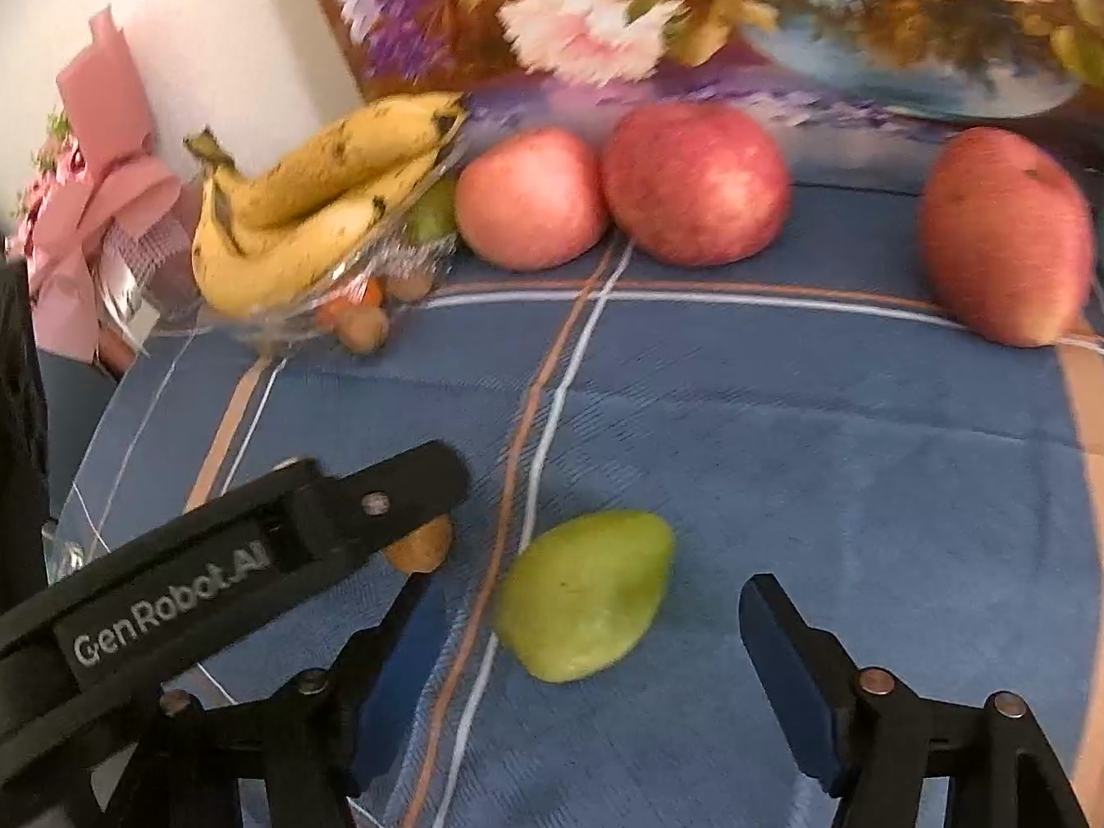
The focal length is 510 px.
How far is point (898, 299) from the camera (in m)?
0.16
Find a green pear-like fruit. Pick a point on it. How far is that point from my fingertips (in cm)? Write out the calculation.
Where the fingertips would meet: at (592, 587), depth ≈ 12.9 cm
Green pear-like fruit: at (587, 605), depth ≈ 11.8 cm
Ahead = object depth - fingertip depth = 11.8 - 12.9 = -1.1 cm
Right of the fingertips ≈ -0.1 cm
Down from the fingertips ≈ 0.1 cm
Total distance = √(ahead² + right² + down²) = √((-1.1)² + (-0.1)² + 0.1²) = 1.1 cm
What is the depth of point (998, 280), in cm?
11.7
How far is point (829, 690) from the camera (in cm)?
7.0
